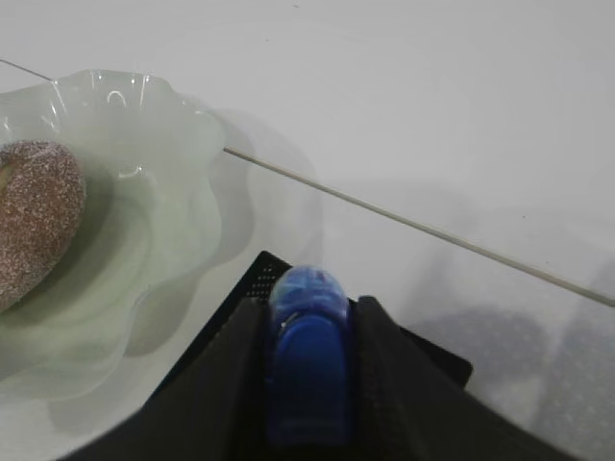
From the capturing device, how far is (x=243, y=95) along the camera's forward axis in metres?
0.365

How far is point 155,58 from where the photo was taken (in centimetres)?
41.0

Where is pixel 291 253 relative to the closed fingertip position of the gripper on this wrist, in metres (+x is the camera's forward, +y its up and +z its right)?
(0.157, 0.001, -0.009)

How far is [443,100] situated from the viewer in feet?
1.077

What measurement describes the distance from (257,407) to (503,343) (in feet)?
0.549

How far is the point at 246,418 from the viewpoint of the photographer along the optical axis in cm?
8.8

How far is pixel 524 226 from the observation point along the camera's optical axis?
26.5 cm

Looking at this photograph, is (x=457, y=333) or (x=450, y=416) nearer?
(x=450, y=416)

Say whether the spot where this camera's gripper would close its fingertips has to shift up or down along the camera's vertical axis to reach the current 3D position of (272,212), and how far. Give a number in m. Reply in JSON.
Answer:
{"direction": "up", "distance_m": 0.025}

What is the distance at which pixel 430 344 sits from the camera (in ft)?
0.419

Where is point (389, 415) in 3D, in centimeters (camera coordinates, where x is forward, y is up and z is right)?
(7.8, -3.3, 1.3)

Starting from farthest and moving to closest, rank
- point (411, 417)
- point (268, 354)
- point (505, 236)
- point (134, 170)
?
1. point (134, 170)
2. point (505, 236)
3. point (268, 354)
4. point (411, 417)

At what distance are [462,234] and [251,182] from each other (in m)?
0.137

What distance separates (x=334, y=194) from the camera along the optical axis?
0.298 metres

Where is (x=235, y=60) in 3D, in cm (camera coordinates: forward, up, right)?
(39.1, 12.6, -6.1)

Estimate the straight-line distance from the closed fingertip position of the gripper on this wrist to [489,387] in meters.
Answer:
0.141

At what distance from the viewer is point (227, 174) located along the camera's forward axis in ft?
1.052

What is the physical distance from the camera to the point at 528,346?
8.97 inches

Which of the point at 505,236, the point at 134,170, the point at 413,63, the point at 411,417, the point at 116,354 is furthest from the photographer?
the point at 413,63

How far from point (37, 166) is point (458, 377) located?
0.251 metres

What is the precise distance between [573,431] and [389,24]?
0.309 m

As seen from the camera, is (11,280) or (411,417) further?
(11,280)

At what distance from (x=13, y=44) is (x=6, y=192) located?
282 mm

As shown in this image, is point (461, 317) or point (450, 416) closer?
point (450, 416)

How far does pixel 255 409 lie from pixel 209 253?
13.5 cm

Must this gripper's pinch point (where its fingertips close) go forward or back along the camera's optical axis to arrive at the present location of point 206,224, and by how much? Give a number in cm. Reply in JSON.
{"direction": "forward", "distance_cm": 12.5}

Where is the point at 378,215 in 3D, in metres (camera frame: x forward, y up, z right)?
(0.283, -0.002, 0.041)
